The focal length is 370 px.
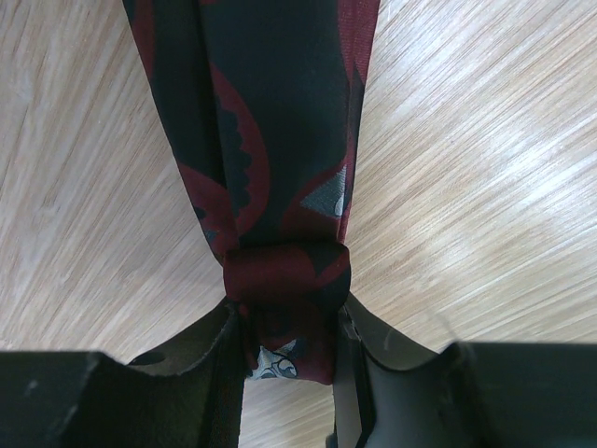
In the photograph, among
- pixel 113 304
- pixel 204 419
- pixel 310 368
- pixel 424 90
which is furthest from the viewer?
pixel 113 304

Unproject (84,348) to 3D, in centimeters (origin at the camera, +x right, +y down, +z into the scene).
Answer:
(-11.4, 6.5, 19.2)

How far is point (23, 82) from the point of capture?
0.088 meters

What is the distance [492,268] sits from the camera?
0.152m

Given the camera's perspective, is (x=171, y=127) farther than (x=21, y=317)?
No

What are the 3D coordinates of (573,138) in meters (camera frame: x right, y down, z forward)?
(0.081, -0.026, 0.106)

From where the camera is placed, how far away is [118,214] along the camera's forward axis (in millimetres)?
121

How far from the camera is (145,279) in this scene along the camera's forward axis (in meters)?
0.148

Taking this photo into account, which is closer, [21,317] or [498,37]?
[498,37]

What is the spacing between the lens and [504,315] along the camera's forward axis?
18.3 centimetres

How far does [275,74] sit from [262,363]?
0.305ft

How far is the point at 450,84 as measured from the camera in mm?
93

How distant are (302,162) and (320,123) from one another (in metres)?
0.011

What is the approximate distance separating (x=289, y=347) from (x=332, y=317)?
18 millimetres

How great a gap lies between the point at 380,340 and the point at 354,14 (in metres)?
0.067

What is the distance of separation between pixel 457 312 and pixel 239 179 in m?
0.138

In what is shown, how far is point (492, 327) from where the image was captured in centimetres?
19.3

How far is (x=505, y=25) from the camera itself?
0.083 m

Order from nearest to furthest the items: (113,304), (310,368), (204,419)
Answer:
1. (204,419)
2. (310,368)
3. (113,304)

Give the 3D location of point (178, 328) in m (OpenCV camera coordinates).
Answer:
(-0.059, 0.050, 0.179)

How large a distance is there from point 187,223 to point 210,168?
0.039 m

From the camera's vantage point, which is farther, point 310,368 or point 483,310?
point 483,310

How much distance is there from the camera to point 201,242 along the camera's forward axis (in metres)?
0.133
